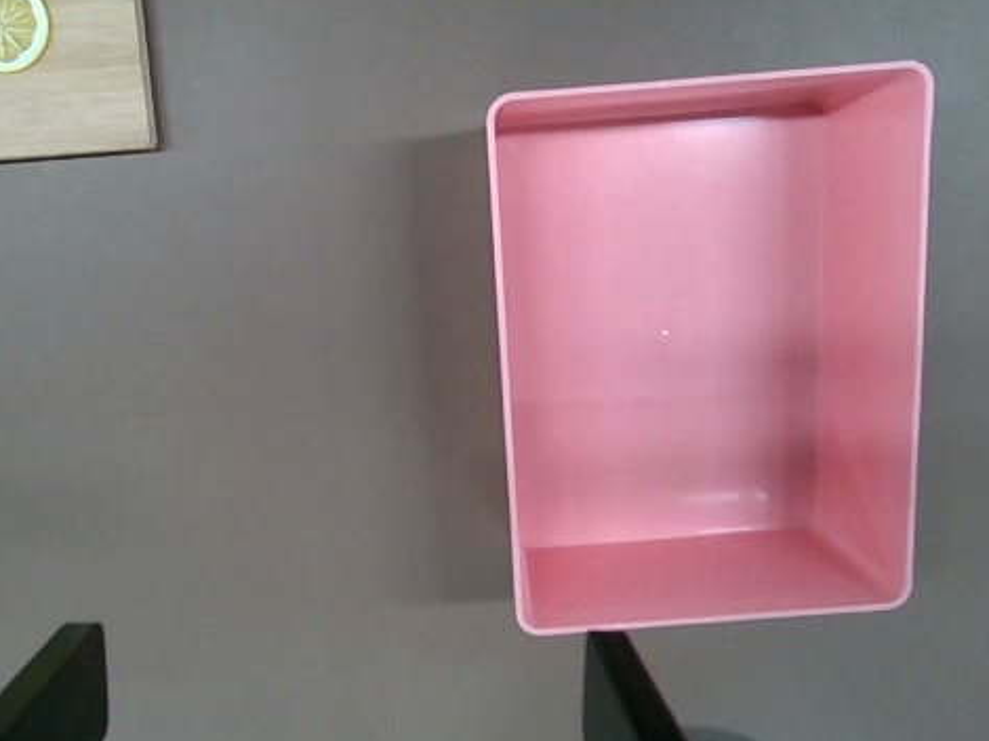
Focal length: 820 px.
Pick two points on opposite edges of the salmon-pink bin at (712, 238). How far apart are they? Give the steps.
Physical span ≈ 25.2 cm
Edge pixels: (500, 360), (921, 336)
Apparent span = √((921 - 500)² + (360 - 336)²) = 422 px
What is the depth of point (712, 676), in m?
0.612
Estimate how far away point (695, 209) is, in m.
0.542
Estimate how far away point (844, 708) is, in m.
0.616
